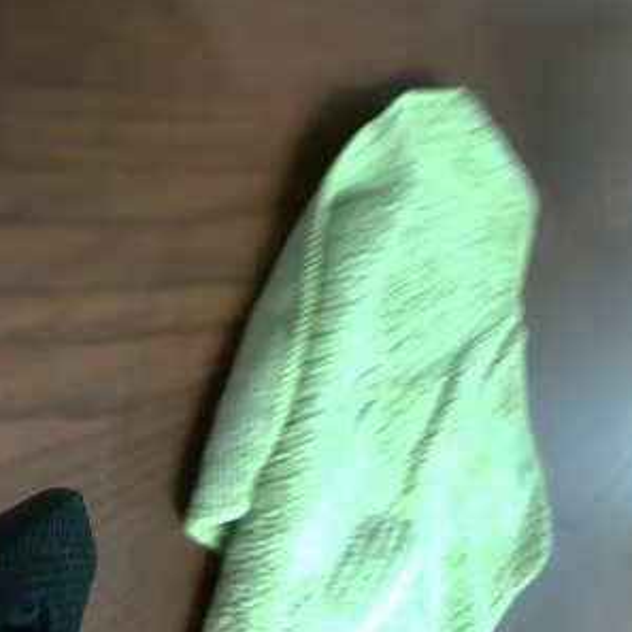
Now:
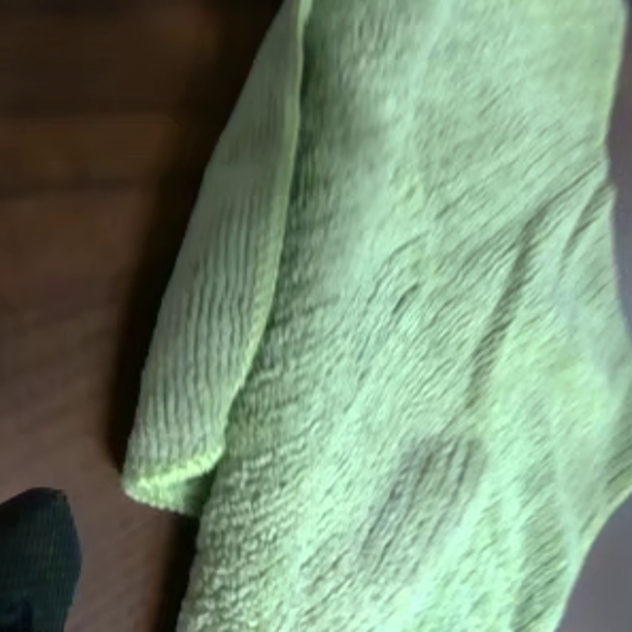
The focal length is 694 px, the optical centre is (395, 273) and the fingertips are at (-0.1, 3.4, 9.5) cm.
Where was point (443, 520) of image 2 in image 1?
[383, 577]
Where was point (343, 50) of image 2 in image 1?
[341, 249]
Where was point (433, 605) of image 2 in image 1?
out of view
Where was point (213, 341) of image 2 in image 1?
[253, 433]
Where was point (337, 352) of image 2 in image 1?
[323, 444]
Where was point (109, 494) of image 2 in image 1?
[173, 532]
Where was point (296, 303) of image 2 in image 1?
[303, 411]
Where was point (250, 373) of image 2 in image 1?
[271, 454]
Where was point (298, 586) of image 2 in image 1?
[284, 608]
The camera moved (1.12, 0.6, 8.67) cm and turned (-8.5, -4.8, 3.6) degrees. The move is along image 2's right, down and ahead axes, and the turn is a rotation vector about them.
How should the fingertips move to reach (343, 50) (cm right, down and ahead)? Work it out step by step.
In image 1: (341, 249)
Lens distortion: small
Corrected for the turn = (341, 249) rotated by (8.5, 4.8, -3.6) degrees = (394, 147)
Disparity in y = 147 - 50 = 97 px
Pixels from centre = 147 - 273 = -126 px
Depth = (focal length * move down - pixels from centre * move ahead) / disparity = (694 * 0.6 - (-126) * 8.67) / 97 = (416.4 - (-1092.42)) / 97 = 1508.82 / 97 = 15.6 cm
Right of the camera = (x - centre x) * depth / focal length = (343 - 395) * 15.6 / 694 = -1.2 cm
Down from the camera = (y - centre y) * depth / focal length = (50 - 273) * 15.6 / 694 = -5.0 cm
Offset = (right, down, depth) - fingertips = (-1.2, -5.0, 15.6) - (-0.1, 3.4, 9.5) = (-1.1, -8.4, 6.1) cm
Would closing now pinch that exact spot? no
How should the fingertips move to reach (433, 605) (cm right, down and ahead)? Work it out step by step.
In image 1: out of view, so can't triangulate
Depth: about 21.9 cm
Right of the camera = (x - centre x) * depth / focal length = (433 - 395) * 21.9 / 694 = 1.2 cm
Down from the camera = (y - centre y) * depth / focal length = (605 - 273) * 21.9 / 694 = 10.5 cm
Offset = (right, down, depth) - fingertips = (1.2, 10.5, 21.9) - (-0.1, 3.4, 9.5) = (1.3, 7.1, 12.4) cm
Would closing now pinch that exact spot? no
